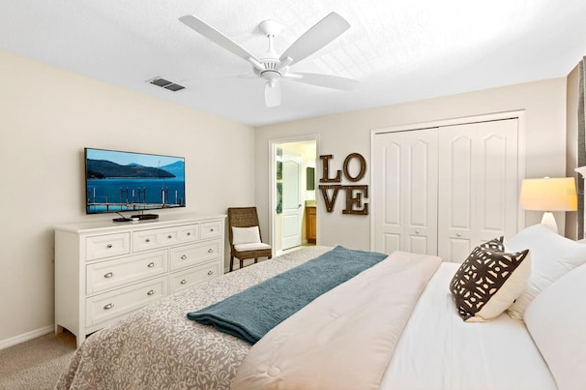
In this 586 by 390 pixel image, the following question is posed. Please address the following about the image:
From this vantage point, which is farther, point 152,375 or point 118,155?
point 118,155

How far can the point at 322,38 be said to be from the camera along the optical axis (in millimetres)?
1545

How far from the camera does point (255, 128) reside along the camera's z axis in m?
4.96

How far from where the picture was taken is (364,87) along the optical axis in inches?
121

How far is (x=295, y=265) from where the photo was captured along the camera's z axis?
2.28 metres

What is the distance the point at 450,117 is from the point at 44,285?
4.57 metres

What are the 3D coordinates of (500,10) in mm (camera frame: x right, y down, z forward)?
(1308, -1166, 1753)

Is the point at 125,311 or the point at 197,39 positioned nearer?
the point at 197,39

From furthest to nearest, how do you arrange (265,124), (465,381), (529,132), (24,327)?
1. (265,124)
2. (529,132)
3. (24,327)
4. (465,381)

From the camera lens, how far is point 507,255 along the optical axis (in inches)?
53.0

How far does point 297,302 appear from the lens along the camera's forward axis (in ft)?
4.99

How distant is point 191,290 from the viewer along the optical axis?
5.64 ft

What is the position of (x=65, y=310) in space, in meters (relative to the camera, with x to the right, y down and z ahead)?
(-2.00, 1.01, 2.46)

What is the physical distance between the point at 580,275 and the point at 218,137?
13.4ft

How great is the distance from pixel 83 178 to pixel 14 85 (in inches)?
36.2

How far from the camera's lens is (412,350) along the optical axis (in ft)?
3.59

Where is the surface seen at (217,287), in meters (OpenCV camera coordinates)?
(-0.48, 0.59, 1.77)

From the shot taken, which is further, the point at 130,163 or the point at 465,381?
the point at 130,163

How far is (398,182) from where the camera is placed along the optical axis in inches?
145

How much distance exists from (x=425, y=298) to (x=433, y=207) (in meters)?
2.12

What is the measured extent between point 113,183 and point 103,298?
1.16 metres

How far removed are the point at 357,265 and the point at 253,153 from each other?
327 centimetres

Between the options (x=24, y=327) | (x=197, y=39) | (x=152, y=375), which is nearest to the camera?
(x=152, y=375)
